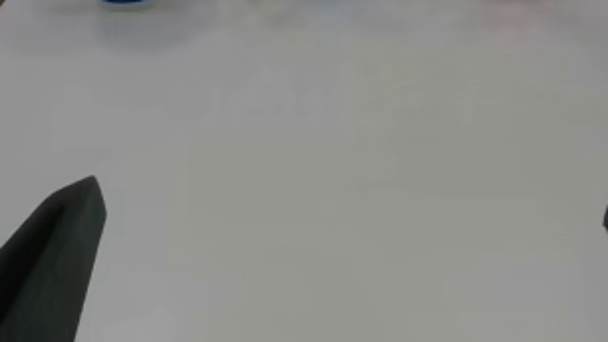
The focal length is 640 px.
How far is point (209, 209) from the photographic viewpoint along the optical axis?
0.333 m

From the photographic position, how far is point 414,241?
314 mm

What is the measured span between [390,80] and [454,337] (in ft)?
0.679

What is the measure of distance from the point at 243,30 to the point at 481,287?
0.278 metres

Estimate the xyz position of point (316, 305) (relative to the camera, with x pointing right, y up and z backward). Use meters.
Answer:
(0.006, -0.060, -0.283)

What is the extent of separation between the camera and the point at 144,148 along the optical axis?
0.374m

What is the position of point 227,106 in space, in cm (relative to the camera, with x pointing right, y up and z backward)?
(-4.8, 4.0, -40.7)

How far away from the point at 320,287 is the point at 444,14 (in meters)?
0.290

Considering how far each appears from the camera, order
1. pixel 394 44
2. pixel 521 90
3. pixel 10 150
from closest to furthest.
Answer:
pixel 10 150 < pixel 521 90 < pixel 394 44

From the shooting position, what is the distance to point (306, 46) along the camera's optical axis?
46.4 centimetres

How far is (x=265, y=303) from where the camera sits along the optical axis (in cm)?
28.5

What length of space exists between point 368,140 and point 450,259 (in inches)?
3.96

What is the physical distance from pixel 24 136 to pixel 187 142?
0.098 m

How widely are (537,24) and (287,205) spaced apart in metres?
0.272

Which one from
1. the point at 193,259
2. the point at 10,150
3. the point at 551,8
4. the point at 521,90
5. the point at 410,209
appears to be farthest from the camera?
the point at 551,8

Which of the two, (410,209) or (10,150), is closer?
(410,209)

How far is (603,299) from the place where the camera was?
11.20 inches

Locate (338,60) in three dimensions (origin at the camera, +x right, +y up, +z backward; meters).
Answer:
(0.024, 0.075, -0.449)

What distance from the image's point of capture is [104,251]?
31.0 centimetres

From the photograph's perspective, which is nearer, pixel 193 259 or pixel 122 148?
pixel 193 259

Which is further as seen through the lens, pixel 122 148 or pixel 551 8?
pixel 551 8

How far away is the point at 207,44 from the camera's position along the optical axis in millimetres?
467

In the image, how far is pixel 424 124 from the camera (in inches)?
15.39
